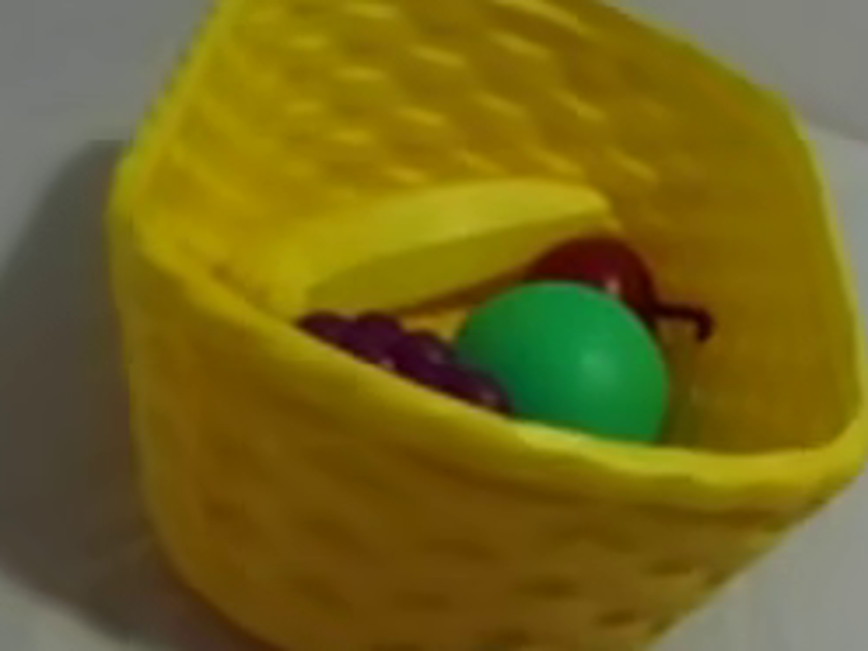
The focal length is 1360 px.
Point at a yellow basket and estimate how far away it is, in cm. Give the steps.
Position in the image: (397, 526)
Edge pixels: (138, 143), (786, 526)
Apparent size = √((786 - 138)² + (526 - 143)²) = 753 px
Real size ≈ 15.8 cm
Distance = focal length × real size / apparent size = 1360 × 15.8 / 753 = 28.5 cm
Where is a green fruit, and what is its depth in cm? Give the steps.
Position in the image: (561, 344)
Edge pixels: (458, 331), (667, 377)
Apparent size = √((667 - 458)² + (377 - 331)²) = 214 px
Real size ≈ 5.8 cm
Distance = focal length × real size / apparent size = 1360 × 5.8 / 214 = 36.9 cm
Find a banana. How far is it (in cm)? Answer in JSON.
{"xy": [414, 246], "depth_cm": 43.3}
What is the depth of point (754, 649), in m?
0.340
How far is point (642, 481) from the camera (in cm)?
24.9
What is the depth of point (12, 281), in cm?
40.2
